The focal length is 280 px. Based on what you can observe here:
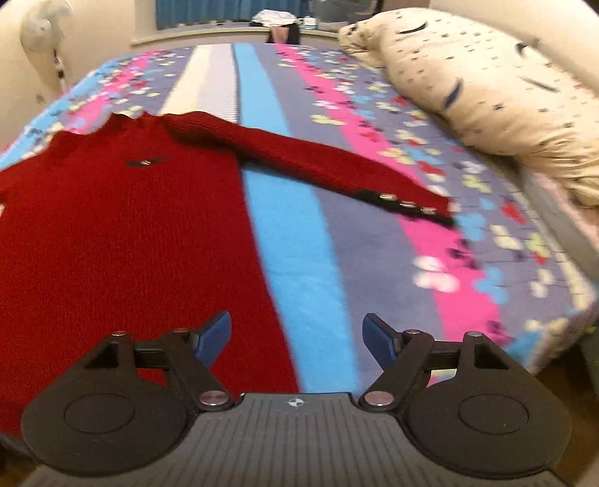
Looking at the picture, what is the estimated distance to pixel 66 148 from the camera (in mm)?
405

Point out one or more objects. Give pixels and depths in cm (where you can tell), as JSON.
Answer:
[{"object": "dark buttoned cuff", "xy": [407, 204], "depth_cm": 41.3}, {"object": "standing fan", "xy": [46, 22]}]

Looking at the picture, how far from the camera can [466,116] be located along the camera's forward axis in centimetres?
58.4

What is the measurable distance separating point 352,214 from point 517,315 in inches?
12.13

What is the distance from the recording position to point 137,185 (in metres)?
0.37

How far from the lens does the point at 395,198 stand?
1.368 feet

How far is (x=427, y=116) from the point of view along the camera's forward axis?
2.594 feet

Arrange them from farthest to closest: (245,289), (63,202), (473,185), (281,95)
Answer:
(281,95), (473,185), (63,202), (245,289)

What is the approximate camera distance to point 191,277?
0.947ft

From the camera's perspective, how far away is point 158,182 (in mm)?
380

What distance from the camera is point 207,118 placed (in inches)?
17.76

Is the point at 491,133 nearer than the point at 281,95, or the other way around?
the point at 491,133

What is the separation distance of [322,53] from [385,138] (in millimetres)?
1012

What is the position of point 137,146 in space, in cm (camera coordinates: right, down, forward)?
(-29.3, -19.2, 43.2)

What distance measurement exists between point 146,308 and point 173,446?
0.26 m

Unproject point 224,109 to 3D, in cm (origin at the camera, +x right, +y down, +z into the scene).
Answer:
(-17.5, -34.1, 60.4)

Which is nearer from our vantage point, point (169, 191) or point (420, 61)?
point (169, 191)

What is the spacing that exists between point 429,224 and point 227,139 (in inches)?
14.16
